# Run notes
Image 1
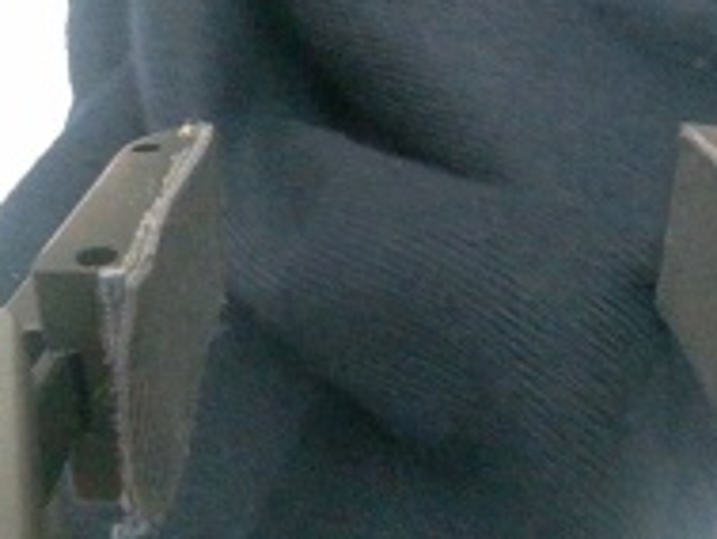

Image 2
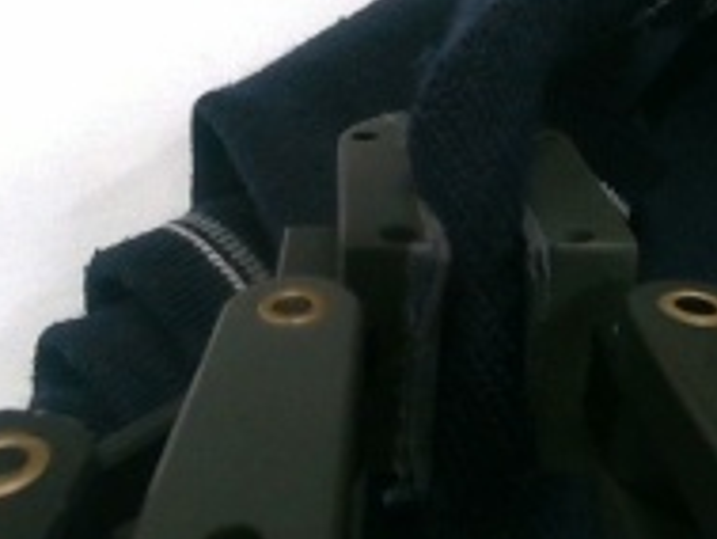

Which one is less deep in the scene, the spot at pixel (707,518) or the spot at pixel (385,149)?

It's the spot at pixel (707,518).

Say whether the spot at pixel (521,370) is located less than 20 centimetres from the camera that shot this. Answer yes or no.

yes

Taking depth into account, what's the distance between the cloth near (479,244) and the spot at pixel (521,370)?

Roughly 1.5 centimetres.

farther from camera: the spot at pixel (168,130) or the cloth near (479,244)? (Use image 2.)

It would be the spot at pixel (168,130).

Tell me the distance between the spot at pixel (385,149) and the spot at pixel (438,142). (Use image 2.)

Around 1.3 centimetres.

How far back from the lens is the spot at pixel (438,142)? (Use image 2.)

Around 10.0 centimetres.

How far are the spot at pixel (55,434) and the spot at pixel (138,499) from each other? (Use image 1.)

Around 1.3 centimetres, point to point.

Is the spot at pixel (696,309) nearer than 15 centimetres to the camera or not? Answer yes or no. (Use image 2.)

yes

